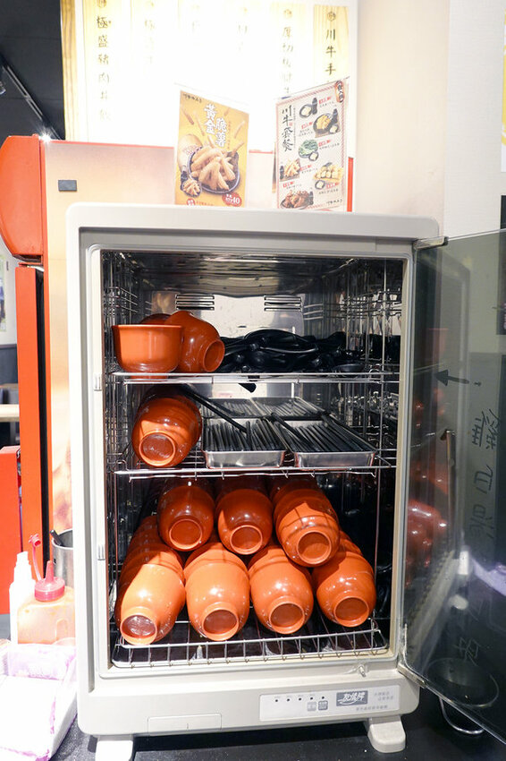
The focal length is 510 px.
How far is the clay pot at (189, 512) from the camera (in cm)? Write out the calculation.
Edge pixels: (187, 481), (187, 552)
Real size ≈ 12.2 cm
Size in pixels = 552 − 481 = 71 px
Distance from the camera = focal length × real size / size in pixels = 510 × 12.2 / 71 = 87.6 cm
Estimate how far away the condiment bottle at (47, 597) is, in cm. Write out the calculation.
Edge pixels: (36, 536), (35, 644)
Real size ≈ 17.9 cm
Size in pixels = √((36 − 35)² + (644 − 536)²) = 108 px
Distance from the camera = focal length × real size / size in pixels = 510 × 17.9 / 108 = 84.5 cm
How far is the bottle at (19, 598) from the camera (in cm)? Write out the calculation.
Edge pixels: (25, 551), (16, 643)
Real size ≈ 16.6 cm
Size in pixels = √((25 − 16)² + (643 − 551)²) = 92 px
Distance from the camera = focal length × real size / size in pixels = 510 × 16.6 / 92 = 92.0 cm
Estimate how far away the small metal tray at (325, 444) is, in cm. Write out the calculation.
Edge pixels: (276, 424), (373, 463)
Real size ≈ 17.7 cm
Size in pixels = √((373 − 276)² + (463 − 424)²) = 105 px
Distance from the camera = focal length × real size / size in pixels = 510 × 17.7 / 105 = 86.0 cm
